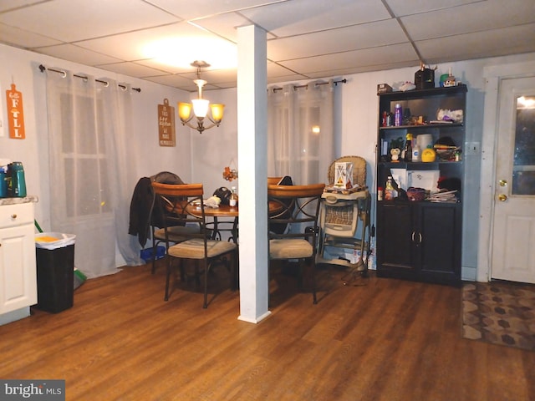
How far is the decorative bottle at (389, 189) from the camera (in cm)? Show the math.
Endpoints: (390, 175), (390, 200)
Real size ≈ 25.7 cm
Size in the image = 200 − 175 = 25 px
Focal length ≈ 380 px
Distance = focal length × real size ÷ size in the image = 380 × 25.7 ÷ 25 = 390.6 cm
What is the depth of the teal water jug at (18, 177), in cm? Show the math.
Endpoints: (17, 161), (19, 197)
Real size ≈ 27.7 cm
Size in the image = √((19 − 17)² + (197 − 161)²) = 36 px
Distance = focal length × real size ÷ size in the image = 380 × 27.7 ÷ 36 = 292.4 cm
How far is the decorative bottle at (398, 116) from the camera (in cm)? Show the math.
Endpoints: (398, 103), (397, 126)
Real size ≈ 24.1 cm
Size in the image = √((398 − 397)² + (126 − 103)²) = 23 px
Distance = focal length × real size ÷ size in the image = 380 × 24.1 ÷ 23 = 398.2 cm
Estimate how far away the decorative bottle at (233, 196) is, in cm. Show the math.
Endpoints: (234, 186), (233, 206)
Real size ≈ 20.5 cm
Size in the image = √((234 − 233)² + (206 − 186)²) = 20 px
Distance = focal length × real size ÷ size in the image = 380 × 20.5 ÷ 20 = 389.5 cm
